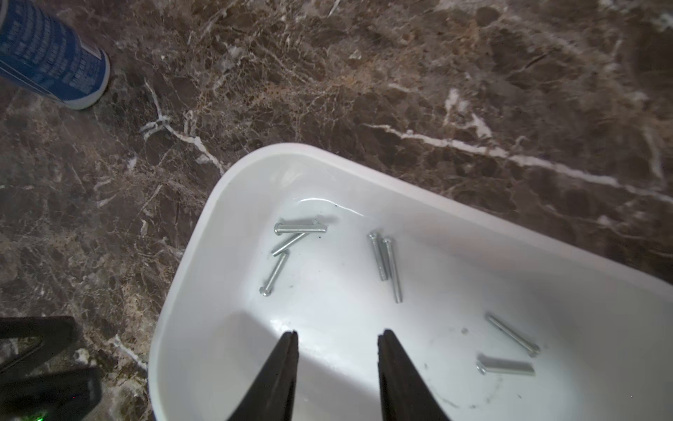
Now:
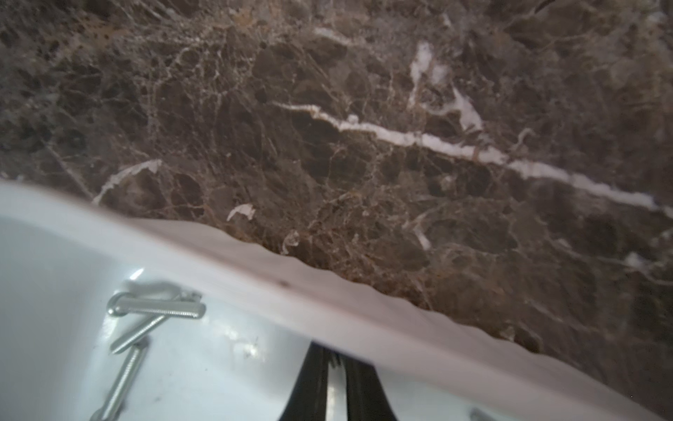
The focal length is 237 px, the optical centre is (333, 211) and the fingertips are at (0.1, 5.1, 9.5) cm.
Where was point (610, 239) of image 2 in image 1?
[585, 206]
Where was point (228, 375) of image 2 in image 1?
[333, 274]
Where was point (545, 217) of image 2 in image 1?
[536, 190]
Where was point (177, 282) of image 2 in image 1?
[312, 217]
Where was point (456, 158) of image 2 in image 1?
[474, 153]
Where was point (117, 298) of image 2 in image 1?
[278, 224]
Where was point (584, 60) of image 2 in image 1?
[560, 95]
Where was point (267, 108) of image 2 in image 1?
[360, 127]
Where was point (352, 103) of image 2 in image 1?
[409, 123]
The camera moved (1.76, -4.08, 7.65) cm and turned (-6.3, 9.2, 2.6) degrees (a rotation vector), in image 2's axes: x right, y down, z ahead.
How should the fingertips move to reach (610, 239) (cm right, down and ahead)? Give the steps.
In image 1: (585, 206)
Lens distortion: small
Corrected for the turn = (585, 206) rotated by (6.3, -9.2, -2.6) degrees = (516, 173)
Disparity in x = 516 − 610 = -94 px
Pixels from centre = 516 − 333 = 183 px
Depth = (focal length × move right − pixels from centre × move ahead) ÷ disparity = (237 × 1.76 − 183 × 7.65) ÷ (-94) = (417.12 − 1399.95) ÷ (-94) = -982.83 ÷ (-94) = 10.5 cm
Right of the camera = (x − centre x) × depth ÷ focal length = (610 − 333) × 10.5 ÷ 237 = 12.3 cm
Down from the camera = (y − centre y) × depth ÷ focal length = (239 − 211) × 10.5 ÷ 237 = 1.2 cm
From the fingertips = (right, down, depth) − fingertips = (12.3, 1.2, 10.5) − (0.1, 5.1, 9.5) = (12.2, -3.9, 1.0) cm
Would the fingertips close on that exact spot? no
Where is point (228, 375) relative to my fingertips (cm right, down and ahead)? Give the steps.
In image 1: (333, 274)
Lens distortion: small
Corrected for the turn = (333, 274) rotated by (6.3, -9.2, -2.6) degrees = (297, 248)
Disparity in y = 248 − 375 = -127 px
Pixels from centre = 248 − 211 = 37 px
Depth = (focal length × move down − pixels from centre × move ahead) ÷ disparity = (237 × (-4.08) − 37 × 7.65) ÷ (-127) = (-966.96 − 283.05) ÷ (-127) = -1250.01 ÷ (-127) = 9.8 cm
Right of the camera ≈ -4.4 cm
Down from the camera ≈ 6.4 cm
From the fingertips = (right, down, depth) − fingertips = (-4.4, 6.4, 9.8) − (0.1, 5.1, 9.5) = (-4.5, 1.3, 0.3) cm
Would the fingertips close on that exact spot? maybe
